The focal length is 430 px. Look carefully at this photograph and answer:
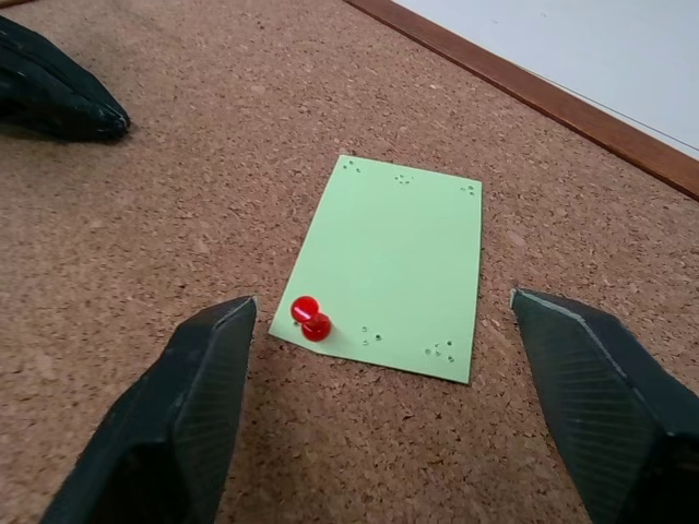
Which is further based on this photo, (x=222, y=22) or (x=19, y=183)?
(x=222, y=22)

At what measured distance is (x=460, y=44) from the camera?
20.3 centimetres

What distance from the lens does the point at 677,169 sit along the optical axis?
15.2cm

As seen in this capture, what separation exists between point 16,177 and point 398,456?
0.500 ft

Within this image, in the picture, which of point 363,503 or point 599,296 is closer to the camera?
point 363,503

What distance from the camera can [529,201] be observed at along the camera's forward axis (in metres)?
0.143

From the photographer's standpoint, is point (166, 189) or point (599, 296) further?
point (166, 189)

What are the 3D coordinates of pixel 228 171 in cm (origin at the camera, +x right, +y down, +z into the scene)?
(-3.9, -3.2, 14.8)

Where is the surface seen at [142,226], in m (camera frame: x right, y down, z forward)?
(-0.062, -0.012, 0.132)

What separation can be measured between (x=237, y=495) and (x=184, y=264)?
6.4cm

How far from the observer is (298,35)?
0.208m

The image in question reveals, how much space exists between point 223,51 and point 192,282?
0.428ft

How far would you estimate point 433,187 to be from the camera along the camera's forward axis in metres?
0.145

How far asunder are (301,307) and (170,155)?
87 millimetres

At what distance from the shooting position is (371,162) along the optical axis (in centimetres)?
15.2

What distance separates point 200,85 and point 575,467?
18.4 centimetres

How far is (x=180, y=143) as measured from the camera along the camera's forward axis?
157 mm

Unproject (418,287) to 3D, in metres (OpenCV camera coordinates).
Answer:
(0.022, 0.006, 0.120)

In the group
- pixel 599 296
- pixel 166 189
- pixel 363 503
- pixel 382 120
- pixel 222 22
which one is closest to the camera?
pixel 363 503

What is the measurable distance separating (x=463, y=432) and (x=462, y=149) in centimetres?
10.4

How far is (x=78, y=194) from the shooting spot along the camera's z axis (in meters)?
0.140

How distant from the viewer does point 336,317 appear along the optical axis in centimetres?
11.4

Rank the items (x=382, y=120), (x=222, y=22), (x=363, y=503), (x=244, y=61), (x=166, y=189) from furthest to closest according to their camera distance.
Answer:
(x=222, y=22) > (x=244, y=61) > (x=382, y=120) > (x=166, y=189) > (x=363, y=503)
